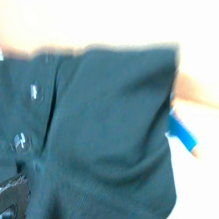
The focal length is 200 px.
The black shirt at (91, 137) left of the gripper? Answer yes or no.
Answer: yes
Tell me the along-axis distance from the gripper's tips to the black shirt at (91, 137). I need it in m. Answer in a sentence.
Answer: For the fingertips to be even with the black shirt at (91, 137), the arm must advance 0.042 m.
